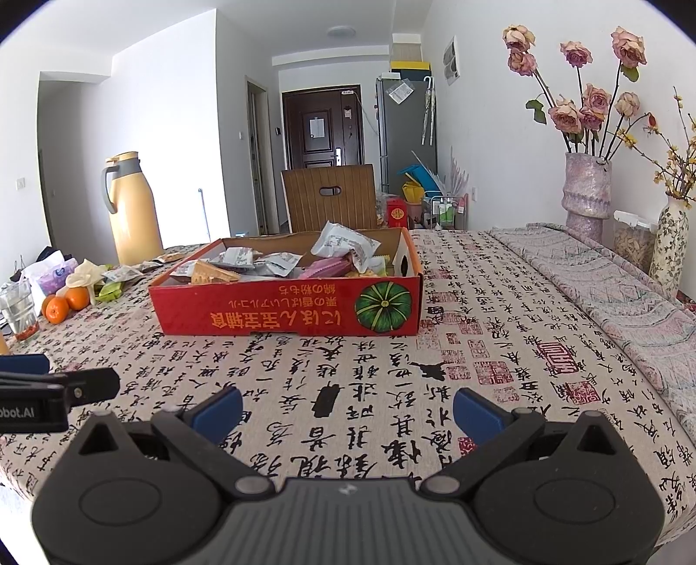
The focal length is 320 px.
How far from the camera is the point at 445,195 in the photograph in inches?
89.72

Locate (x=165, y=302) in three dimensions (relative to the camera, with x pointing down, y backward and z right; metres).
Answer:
(-0.014, -0.347, -0.221)

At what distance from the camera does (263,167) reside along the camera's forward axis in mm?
3716

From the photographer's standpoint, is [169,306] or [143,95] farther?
[143,95]

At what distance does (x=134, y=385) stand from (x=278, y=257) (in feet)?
0.778

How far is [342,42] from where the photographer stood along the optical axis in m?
3.166

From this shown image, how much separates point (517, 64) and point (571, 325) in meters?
0.578

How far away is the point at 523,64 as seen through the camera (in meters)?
0.461

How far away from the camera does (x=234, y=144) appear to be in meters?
2.749

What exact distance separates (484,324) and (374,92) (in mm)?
4771

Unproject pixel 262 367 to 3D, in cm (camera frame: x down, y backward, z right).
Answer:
(5.3, -30.7, -8.5)

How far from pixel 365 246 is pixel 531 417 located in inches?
12.28

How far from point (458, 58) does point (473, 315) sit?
222.3 centimetres

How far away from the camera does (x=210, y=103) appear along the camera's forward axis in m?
2.249

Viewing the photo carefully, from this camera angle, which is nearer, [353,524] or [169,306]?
[353,524]

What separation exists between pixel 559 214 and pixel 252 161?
3287 mm

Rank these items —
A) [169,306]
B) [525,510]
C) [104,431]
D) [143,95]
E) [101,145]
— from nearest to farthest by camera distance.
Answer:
[525,510] < [104,431] < [169,306] < [143,95] < [101,145]

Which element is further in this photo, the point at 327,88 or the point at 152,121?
the point at 327,88

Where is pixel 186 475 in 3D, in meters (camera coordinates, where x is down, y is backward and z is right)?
(0.033, -0.054, -0.033)

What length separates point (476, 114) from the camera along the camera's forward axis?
1.552 meters

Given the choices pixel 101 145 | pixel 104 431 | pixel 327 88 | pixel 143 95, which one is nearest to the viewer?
pixel 104 431

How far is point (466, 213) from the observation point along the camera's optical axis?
202.5 cm

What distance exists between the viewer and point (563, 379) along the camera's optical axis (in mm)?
253
